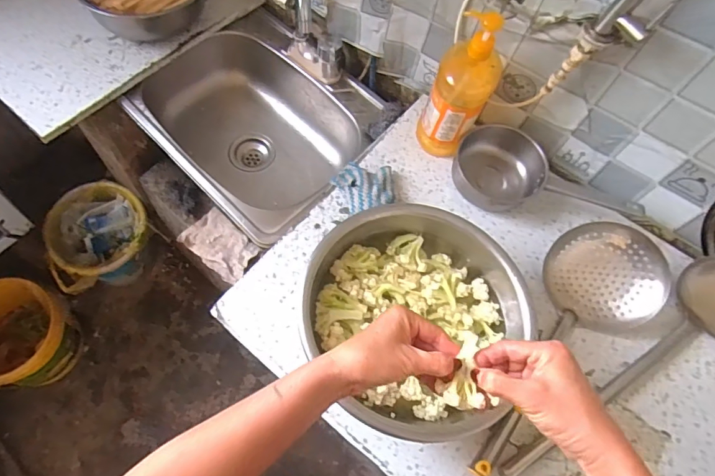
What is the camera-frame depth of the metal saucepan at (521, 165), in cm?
81.2
